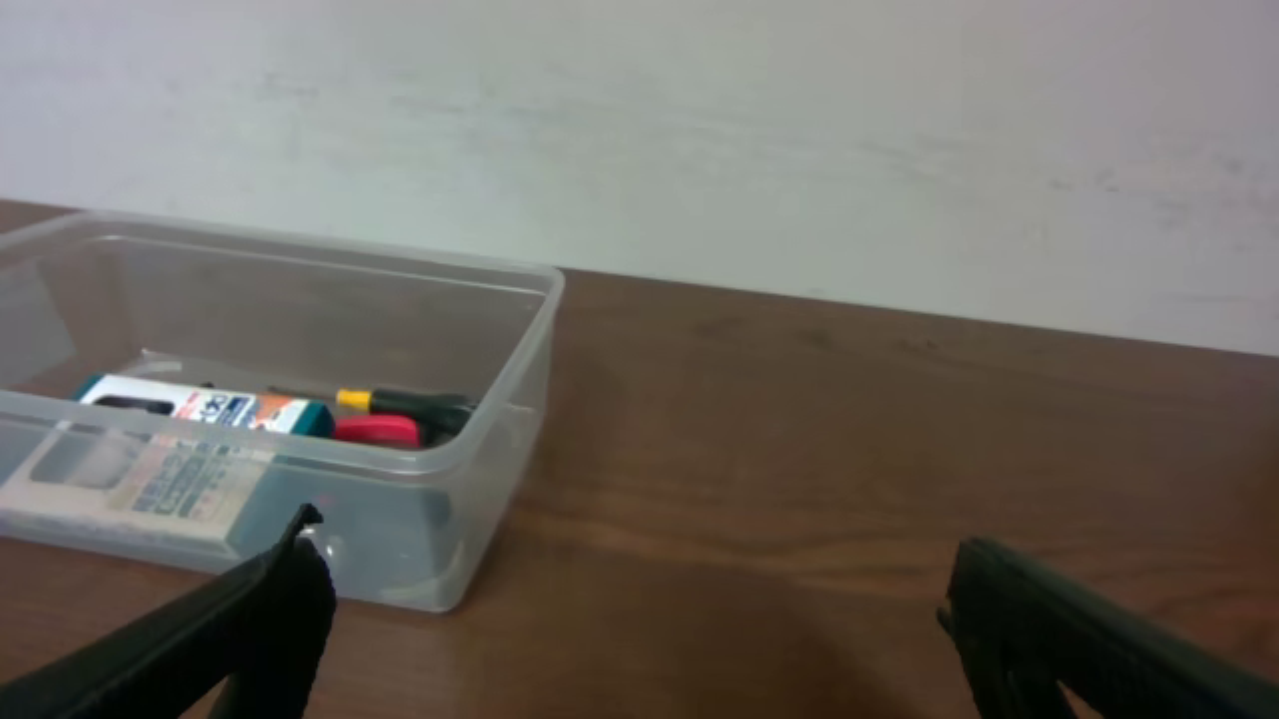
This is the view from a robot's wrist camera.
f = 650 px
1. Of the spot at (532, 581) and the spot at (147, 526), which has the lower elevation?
spot at (532, 581)
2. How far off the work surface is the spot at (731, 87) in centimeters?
17.8
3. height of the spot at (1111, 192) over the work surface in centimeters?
12.8
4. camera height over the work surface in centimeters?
24.9
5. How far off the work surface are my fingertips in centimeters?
17.1
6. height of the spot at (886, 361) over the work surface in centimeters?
0.0
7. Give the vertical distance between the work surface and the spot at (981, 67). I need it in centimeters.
21.1
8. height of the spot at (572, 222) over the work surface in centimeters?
4.5
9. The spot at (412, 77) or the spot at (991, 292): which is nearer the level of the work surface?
spot at (991, 292)
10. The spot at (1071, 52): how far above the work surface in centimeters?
22.7
